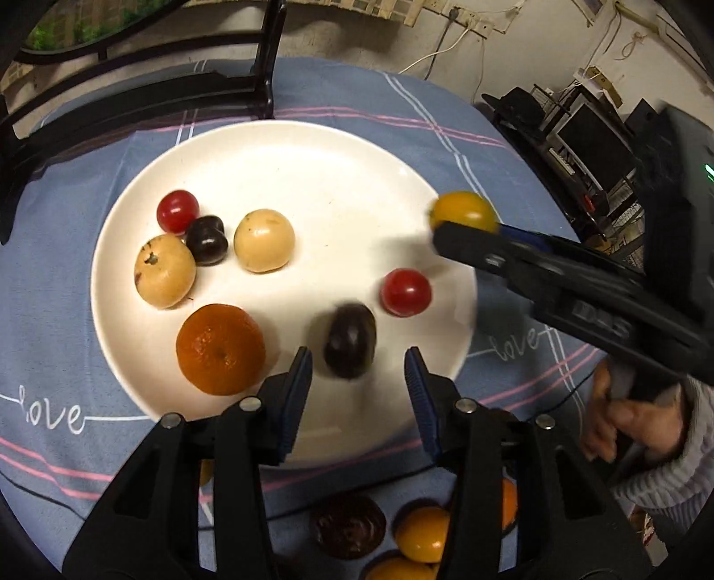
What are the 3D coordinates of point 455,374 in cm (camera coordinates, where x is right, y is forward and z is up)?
(5.6, 14.1, -5.1)

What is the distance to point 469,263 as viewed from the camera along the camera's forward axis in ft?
0.401

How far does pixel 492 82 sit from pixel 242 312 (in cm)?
137.4

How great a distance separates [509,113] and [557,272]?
45.80 inches

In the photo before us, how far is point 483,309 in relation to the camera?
21.1 cm

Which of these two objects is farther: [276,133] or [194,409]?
[276,133]

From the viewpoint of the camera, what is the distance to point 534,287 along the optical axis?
0.275 ft

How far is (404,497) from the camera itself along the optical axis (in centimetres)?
13.0

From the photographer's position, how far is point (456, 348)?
15.2 cm

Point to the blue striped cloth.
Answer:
[53, 312]

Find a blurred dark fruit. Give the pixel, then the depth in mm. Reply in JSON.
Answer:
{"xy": [350, 341], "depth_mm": 125}

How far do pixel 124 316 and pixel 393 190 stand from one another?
0.707 ft

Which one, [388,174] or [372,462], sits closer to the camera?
[372,462]

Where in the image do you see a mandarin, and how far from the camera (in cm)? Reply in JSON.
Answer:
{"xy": [220, 349], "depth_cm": 10.7}

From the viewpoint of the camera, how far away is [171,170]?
0.524 ft

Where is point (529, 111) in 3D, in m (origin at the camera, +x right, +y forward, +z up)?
(0.700, 0.782, 0.693)

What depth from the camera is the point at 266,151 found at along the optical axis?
0.203 meters

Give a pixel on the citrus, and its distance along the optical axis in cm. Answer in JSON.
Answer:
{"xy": [463, 209], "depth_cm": 13.0}

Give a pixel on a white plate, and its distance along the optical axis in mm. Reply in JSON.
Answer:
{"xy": [339, 170], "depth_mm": 219}

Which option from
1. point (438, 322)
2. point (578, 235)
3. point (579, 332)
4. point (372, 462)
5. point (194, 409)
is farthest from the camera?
point (578, 235)

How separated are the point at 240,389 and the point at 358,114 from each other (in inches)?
12.13

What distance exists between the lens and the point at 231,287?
0.157 meters
